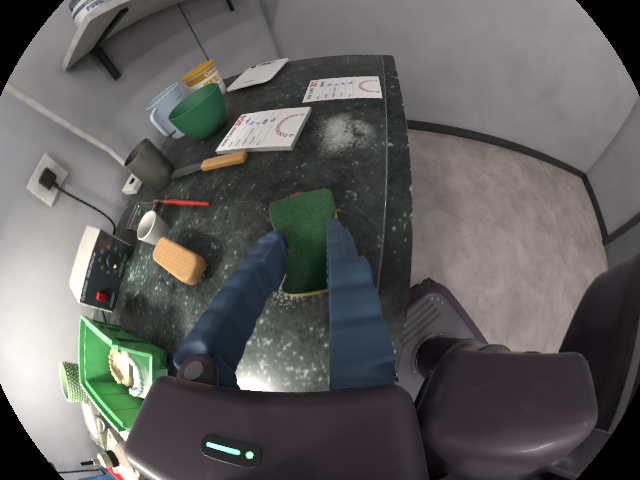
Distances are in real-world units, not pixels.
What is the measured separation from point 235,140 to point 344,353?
35.9 cm

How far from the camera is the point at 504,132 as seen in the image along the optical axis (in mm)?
965

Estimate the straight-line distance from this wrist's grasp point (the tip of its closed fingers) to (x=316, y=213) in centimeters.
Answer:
2.5

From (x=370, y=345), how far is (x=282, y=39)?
4.690ft

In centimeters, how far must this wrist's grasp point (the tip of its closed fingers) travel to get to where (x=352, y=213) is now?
4.8

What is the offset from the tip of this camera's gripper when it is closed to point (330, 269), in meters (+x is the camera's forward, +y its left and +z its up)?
(-0.082, 0.004, -0.018)

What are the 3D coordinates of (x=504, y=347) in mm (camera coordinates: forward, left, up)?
(271, -372, -217)

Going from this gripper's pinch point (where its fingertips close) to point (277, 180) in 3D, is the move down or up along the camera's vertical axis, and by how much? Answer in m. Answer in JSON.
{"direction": "up", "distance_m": 0.075}

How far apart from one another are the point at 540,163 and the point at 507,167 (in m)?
0.491

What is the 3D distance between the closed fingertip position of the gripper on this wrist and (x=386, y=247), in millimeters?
61

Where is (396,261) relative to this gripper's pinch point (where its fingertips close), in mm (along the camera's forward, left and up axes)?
(6, -67, -24)

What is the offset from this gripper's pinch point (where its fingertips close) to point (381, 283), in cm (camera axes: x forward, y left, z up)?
(0.0, -5.0, -4.4)

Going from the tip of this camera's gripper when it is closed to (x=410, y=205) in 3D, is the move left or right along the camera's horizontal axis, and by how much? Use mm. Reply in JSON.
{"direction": "right", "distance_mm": 92}

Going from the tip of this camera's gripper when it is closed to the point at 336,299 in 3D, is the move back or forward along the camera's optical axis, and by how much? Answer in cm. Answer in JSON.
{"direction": "back", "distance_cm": 10.4}

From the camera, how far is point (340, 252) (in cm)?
12.9

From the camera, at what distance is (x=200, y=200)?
0.284 meters

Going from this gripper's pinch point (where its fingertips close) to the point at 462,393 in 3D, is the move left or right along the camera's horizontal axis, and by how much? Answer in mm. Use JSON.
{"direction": "right", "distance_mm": 30}

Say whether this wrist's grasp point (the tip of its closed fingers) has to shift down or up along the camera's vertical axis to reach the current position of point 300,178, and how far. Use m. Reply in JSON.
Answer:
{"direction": "up", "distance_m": 0.075}

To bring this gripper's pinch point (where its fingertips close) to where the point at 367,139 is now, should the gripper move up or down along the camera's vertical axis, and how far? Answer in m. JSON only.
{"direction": "up", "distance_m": 0.137}

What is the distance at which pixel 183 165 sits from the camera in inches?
13.40
